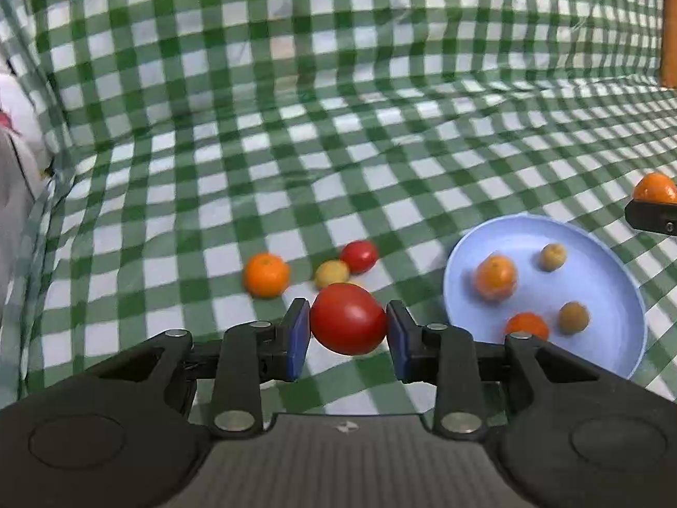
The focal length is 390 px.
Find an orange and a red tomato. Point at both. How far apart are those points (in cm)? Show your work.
Orange: at (267, 272), depth ≈ 31.3 cm
Red tomato: at (359, 256), depth ≈ 33.9 cm
Difference across the image ≈ 7.8 cm
Depth difference = 33.9 − 31.3 = 2.6 cm
Distance = √(difference across the image² + depth difference²) = √(7.8² + 2.6²) = 8.2 cm
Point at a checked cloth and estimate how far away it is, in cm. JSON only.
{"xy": [290, 64], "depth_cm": 51.8}
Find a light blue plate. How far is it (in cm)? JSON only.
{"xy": [592, 277], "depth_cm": 33.1}
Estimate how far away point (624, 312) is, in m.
0.290
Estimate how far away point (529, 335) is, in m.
0.091
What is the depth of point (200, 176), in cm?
43.2
